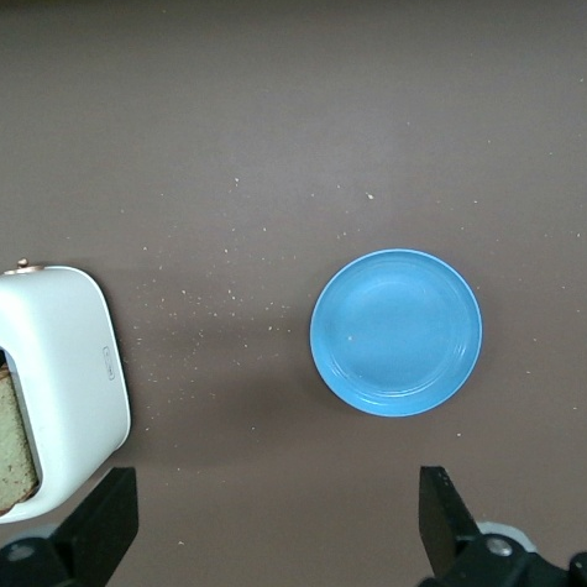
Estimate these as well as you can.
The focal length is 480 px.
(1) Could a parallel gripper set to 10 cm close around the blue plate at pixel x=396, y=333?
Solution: No
